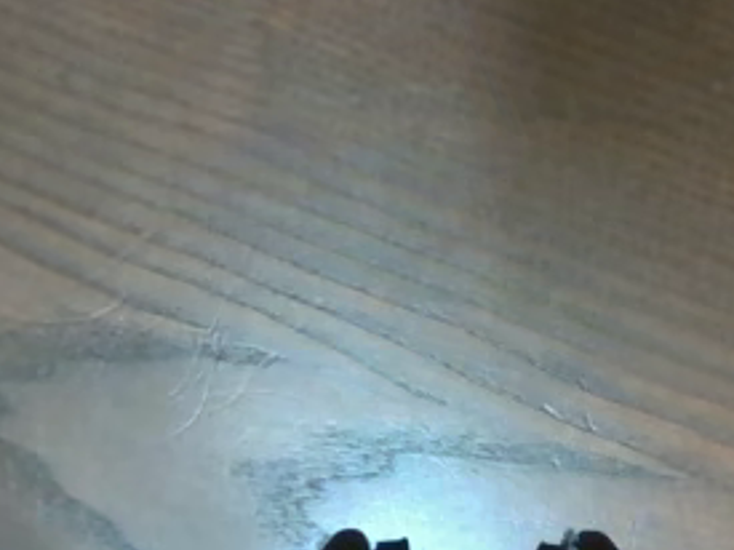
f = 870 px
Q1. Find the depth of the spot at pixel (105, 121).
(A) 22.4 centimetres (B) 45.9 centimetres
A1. A

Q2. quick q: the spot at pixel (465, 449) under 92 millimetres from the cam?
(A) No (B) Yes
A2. A

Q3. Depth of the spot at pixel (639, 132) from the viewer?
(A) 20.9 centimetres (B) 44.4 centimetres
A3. A

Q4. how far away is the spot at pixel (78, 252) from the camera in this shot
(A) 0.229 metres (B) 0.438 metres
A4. A

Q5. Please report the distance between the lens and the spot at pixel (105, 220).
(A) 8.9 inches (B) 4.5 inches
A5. A

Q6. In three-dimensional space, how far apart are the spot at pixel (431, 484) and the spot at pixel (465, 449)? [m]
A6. 0.013 metres

